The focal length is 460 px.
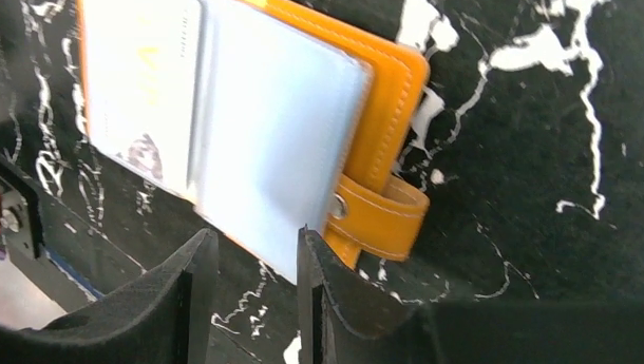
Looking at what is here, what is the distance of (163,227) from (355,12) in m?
0.156

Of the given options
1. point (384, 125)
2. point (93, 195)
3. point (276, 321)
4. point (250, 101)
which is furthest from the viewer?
point (93, 195)

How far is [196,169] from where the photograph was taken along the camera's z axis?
0.190 metres

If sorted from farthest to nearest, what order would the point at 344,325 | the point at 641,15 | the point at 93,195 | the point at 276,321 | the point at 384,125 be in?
the point at 93,195 → the point at 276,321 → the point at 384,125 → the point at 641,15 → the point at 344,325

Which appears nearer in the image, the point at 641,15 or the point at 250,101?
the point at 641,15

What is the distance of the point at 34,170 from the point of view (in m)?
0.293

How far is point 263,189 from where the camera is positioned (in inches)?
6.65

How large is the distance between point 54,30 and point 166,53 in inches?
3.78

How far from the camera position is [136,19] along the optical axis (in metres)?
0.171

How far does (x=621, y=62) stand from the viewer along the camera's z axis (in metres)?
0.114

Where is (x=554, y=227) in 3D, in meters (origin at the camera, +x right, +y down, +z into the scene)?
(0.066, 0.013, 0.137)

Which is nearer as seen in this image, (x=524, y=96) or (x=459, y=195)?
(x=524, y=96)

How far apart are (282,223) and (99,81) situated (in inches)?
4.23

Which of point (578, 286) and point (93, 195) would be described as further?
point (93, 195)

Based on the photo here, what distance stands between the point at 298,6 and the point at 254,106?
36 millimetres

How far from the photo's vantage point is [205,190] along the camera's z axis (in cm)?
19.2

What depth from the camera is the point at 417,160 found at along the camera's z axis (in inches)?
5.89

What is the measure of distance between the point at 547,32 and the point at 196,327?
0.378 feet

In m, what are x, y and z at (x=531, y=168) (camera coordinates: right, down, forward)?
(0.058, -0.004, 0.133)

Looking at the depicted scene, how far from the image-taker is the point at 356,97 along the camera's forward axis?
0.132 meters

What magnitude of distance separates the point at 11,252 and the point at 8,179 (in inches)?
4.00

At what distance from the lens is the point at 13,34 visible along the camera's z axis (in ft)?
0.793

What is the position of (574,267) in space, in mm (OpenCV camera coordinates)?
(72, 25, 138)
